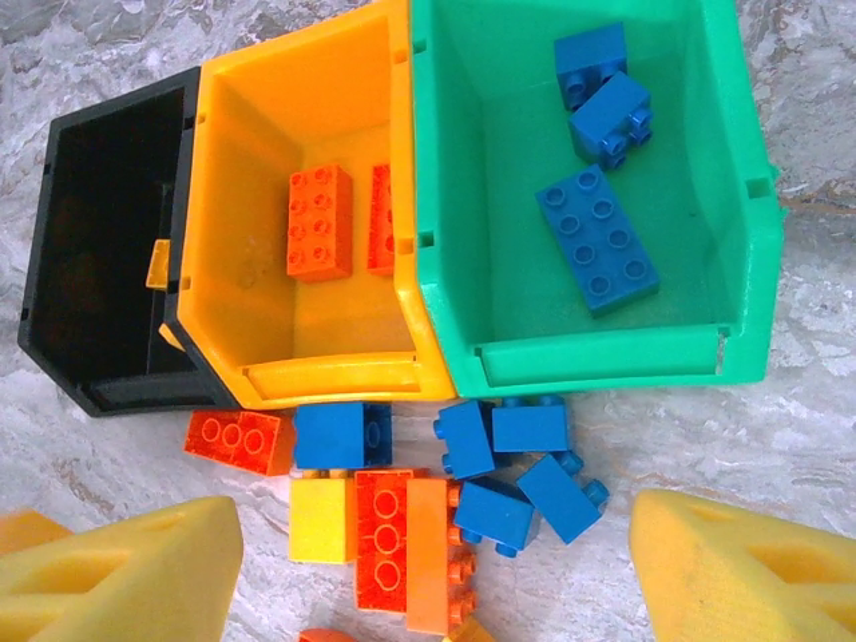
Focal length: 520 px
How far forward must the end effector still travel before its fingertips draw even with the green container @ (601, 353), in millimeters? 111 mm
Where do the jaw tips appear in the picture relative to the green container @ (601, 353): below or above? below
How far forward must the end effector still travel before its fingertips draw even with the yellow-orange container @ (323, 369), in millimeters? 146 mm
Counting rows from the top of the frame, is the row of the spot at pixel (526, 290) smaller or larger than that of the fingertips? smaller
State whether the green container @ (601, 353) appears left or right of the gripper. right
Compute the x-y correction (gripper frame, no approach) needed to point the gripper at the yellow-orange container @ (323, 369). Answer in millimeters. 51 mm left; 55 mm down
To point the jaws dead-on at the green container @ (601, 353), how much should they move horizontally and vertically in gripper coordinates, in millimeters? 67 mm right; 27 mm down
